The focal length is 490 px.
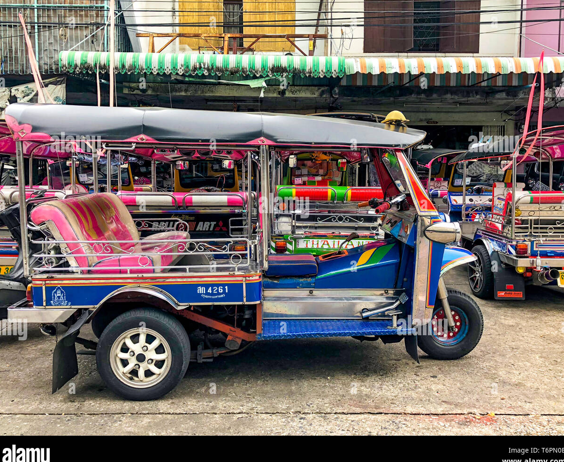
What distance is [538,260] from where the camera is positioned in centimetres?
634

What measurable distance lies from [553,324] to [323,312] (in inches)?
135

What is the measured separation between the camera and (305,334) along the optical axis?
411 cm

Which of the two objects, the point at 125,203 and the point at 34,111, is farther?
the point at 125,203

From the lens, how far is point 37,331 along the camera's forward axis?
5.86 metres

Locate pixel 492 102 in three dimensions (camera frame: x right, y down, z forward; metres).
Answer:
(5.90, -3.61, 13.73)

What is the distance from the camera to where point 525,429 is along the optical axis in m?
3.57

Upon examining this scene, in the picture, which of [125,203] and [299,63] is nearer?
[125,203]

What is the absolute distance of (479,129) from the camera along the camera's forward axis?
50.2ft

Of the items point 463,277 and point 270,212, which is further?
point 463,277

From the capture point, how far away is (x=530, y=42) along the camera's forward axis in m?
14.2

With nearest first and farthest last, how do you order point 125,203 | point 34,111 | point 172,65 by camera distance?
point 34,111 → point 125,203 → point 172,65

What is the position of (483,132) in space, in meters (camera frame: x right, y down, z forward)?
(6.21, -3.02, 15.06)

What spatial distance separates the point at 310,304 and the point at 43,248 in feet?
7.54

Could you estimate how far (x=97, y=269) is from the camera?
3.95 m

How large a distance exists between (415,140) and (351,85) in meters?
9.23

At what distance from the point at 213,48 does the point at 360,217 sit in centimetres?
708

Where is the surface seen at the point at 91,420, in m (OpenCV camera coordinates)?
(-1.40, 1.40, 3.64)

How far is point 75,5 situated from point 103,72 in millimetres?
2652

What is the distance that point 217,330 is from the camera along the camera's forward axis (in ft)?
13.8

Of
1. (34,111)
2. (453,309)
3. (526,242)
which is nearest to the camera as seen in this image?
(34,111)

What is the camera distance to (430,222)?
4206 millimetres

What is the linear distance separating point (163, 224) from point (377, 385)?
5.20 m
